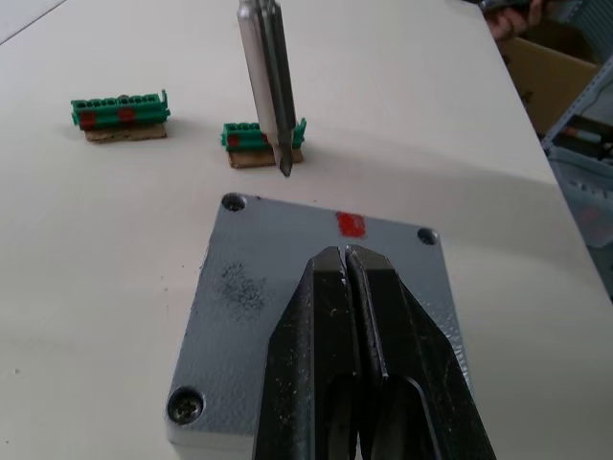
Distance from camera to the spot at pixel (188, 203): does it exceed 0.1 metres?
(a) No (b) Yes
b
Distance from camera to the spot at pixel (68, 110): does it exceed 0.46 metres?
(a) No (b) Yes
a
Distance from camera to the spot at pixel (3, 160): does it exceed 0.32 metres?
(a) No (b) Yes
a
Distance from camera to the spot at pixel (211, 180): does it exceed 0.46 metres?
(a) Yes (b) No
b
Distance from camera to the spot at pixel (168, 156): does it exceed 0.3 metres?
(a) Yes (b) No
b
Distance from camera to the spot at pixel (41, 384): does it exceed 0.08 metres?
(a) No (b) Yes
b
